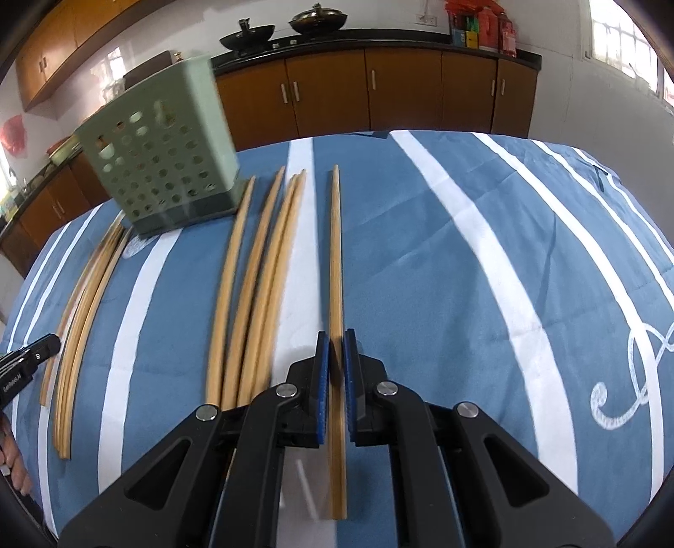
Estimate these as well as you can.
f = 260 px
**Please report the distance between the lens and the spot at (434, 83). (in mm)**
1034 millimetres

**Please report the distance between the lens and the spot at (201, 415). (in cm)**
5.9 centimetres

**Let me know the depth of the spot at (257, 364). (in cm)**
12.5 centimetres

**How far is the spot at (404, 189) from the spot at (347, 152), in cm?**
9.6 centimetres

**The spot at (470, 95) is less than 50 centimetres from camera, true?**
nope

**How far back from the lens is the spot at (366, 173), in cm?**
23.7 centimetres

